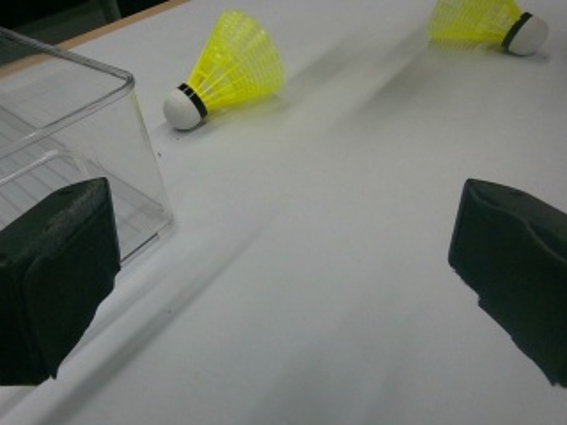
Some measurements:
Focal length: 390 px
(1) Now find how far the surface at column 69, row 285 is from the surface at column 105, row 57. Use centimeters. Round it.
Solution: 37 centimeters
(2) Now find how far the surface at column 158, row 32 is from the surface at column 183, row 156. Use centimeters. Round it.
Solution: 25 centimeters
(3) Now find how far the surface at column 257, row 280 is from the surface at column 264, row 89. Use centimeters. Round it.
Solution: 16 centimeters
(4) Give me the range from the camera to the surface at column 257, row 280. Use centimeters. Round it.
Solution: 17 centimeters
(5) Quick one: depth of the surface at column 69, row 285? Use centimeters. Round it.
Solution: 7 centimeters
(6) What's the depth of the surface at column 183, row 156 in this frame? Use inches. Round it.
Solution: 10 inches
